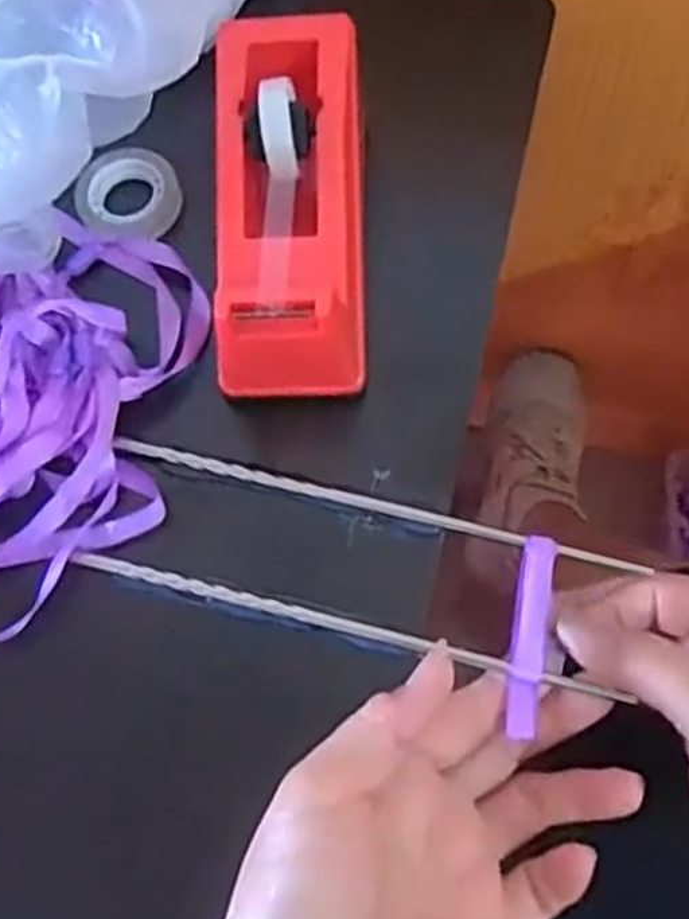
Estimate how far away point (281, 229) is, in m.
0.362
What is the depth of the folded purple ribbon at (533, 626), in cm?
34.9
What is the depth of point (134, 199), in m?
0.431
